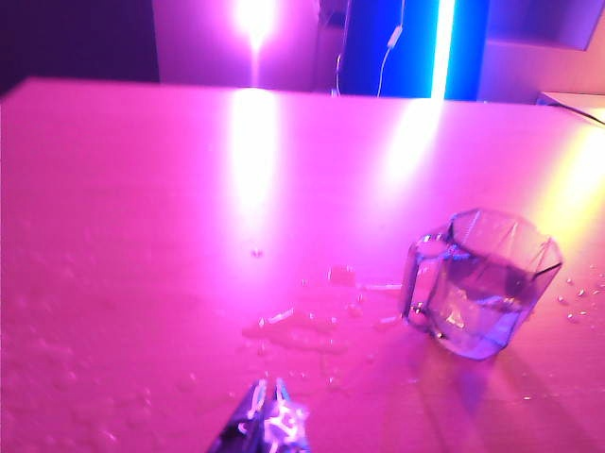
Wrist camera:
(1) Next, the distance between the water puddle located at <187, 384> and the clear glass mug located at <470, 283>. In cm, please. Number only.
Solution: 21.5
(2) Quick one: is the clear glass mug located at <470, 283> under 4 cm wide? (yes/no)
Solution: No.
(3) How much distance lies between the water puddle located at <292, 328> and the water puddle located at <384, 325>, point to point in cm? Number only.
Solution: 8.1
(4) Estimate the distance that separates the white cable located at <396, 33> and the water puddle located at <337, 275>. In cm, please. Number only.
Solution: 107.9
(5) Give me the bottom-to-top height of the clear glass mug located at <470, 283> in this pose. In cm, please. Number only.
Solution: 10.2
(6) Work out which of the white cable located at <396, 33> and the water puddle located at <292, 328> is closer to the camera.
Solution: water puddle
